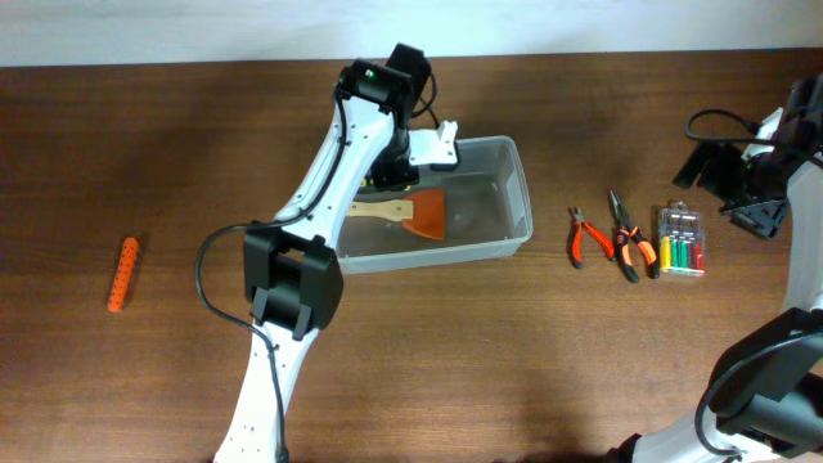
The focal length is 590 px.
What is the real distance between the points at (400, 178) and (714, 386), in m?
0.46
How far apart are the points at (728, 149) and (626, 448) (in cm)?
38.8
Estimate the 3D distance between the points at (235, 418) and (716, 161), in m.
0.65
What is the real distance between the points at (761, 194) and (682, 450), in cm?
30.6
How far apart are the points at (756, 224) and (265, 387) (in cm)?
61.8
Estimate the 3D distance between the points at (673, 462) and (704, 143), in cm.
39.1
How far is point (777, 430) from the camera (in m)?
0.48
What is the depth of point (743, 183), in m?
0.69
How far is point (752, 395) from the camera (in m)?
0.47
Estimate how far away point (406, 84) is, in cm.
67.2
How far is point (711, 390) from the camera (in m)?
0.53
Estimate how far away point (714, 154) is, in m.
0.74
